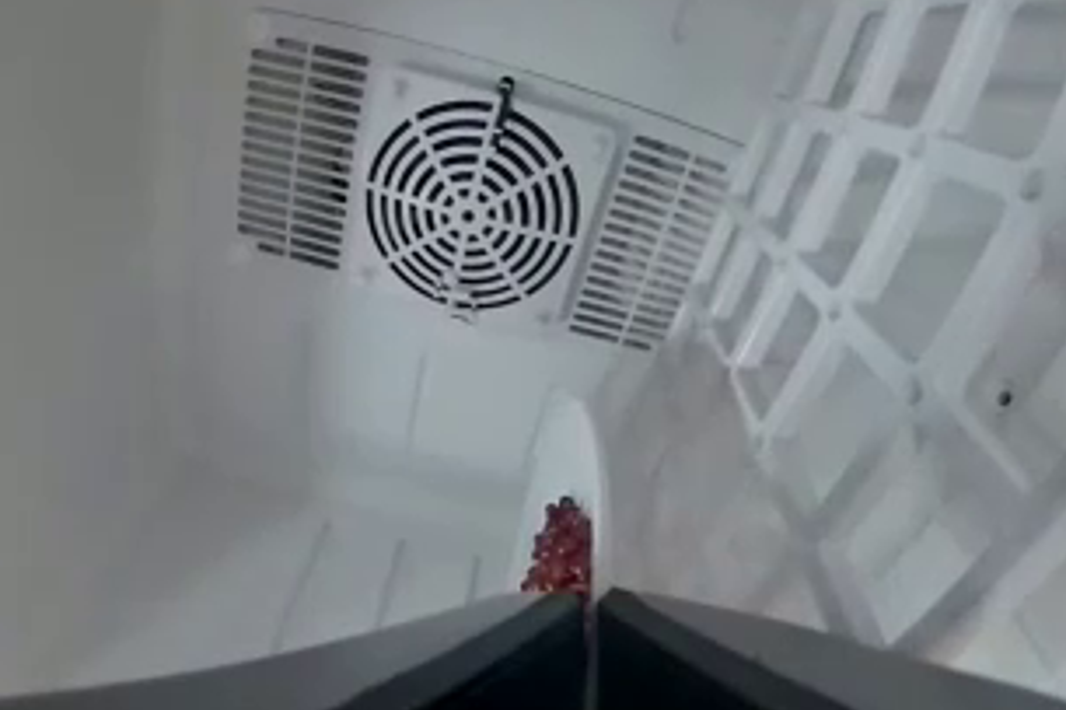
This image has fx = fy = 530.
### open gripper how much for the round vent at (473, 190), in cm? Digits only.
8

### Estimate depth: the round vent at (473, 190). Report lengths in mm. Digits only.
182

